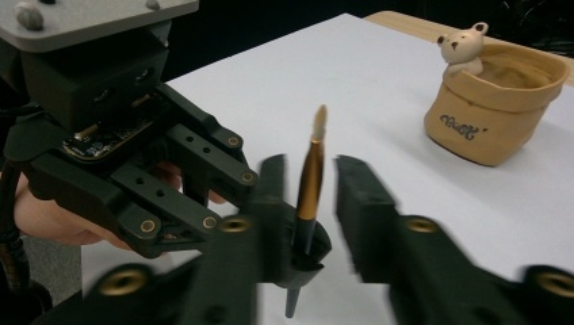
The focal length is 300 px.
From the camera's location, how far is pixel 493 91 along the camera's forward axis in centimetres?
20.9

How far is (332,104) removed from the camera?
1.154ft

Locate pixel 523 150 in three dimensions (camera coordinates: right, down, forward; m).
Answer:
(0.208, -0.010, 0.257)

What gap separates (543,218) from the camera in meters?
0.210

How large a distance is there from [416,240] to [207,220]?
0.085 metres

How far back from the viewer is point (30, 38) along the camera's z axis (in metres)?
0.088

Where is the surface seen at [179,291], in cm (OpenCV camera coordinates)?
(-2.3, 2.8, 6.2)

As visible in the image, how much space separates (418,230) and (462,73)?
206 mm

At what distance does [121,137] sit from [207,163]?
0.128 ft

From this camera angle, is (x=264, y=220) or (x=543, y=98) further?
(x=543, y=98)

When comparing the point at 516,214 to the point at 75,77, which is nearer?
the point at 75,77

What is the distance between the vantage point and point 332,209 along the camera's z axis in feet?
0.804

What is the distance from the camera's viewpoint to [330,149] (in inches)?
11.66

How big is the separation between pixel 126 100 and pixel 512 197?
0.887 feet

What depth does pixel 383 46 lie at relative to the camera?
1.441ft

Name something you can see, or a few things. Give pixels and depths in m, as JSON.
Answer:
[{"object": "small brush", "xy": [312, 178], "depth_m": 0.094}, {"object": "tan pot", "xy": [497, 113], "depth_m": 0.216}]

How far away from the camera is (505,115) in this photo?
0.215 metres

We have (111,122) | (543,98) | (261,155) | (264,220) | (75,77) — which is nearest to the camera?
(264,220)
